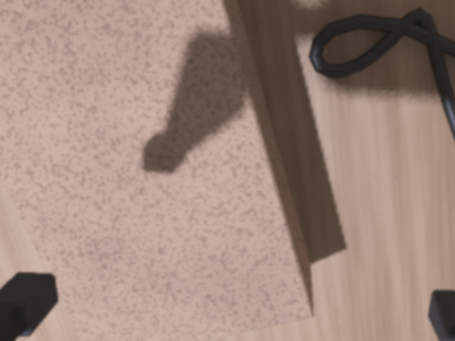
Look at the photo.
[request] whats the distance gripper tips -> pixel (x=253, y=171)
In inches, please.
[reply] ~2.4 inches
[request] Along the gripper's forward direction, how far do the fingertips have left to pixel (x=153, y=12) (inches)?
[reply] ~2.3 inches
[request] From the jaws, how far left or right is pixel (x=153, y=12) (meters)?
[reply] left 0.031 meters
